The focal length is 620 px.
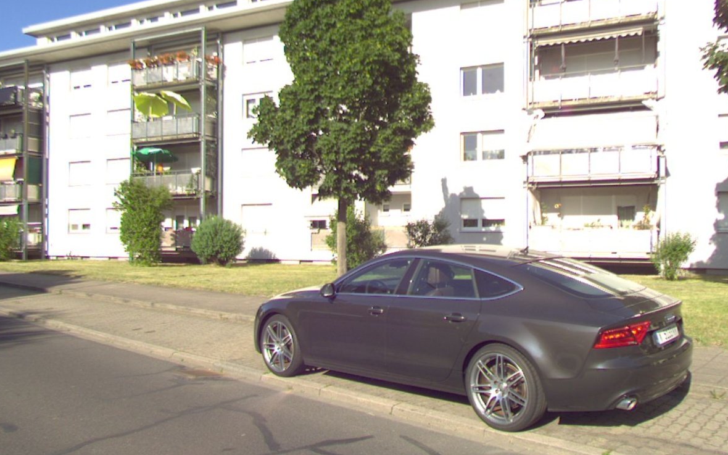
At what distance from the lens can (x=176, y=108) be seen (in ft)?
106

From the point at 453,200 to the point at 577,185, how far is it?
5.61m

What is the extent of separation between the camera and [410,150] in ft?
52.7

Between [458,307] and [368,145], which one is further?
[368,145]

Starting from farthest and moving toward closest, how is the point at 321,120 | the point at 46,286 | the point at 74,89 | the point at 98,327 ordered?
the point at 74,89, the point at 46,286, the point at 321,120, the point at 98,327

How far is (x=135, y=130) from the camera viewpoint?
1296 inches

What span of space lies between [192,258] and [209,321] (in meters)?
20.7

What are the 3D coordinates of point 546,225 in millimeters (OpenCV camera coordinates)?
(7090, -92, 23428)

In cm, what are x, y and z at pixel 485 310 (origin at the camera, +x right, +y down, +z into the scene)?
(100, 66, 498)

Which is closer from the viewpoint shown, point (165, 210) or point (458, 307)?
point (458, 307)

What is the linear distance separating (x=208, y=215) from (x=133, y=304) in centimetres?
1960

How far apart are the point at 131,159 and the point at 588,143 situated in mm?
22800

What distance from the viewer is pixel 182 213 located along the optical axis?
1354 inches

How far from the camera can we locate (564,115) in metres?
22.6

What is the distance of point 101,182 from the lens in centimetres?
3664

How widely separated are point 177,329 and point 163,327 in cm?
50

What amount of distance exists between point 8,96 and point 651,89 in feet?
116

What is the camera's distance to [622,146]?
21.4m

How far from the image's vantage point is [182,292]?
1591 centimetres

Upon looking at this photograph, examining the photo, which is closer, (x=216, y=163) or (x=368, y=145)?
(x=368, y=145)

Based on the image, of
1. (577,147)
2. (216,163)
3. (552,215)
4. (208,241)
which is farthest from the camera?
(216,163)

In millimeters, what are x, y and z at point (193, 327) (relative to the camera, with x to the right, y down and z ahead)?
(-3026, 1727, 11206)

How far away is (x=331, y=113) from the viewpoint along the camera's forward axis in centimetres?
1440
